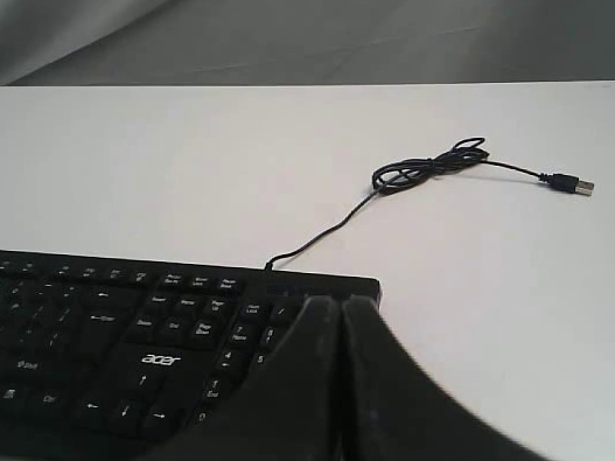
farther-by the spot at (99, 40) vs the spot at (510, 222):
0.74 m
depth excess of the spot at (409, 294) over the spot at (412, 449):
0.31 m
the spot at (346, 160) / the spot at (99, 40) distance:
0.84 m
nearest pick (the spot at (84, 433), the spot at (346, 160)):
the spot at (84, 433)
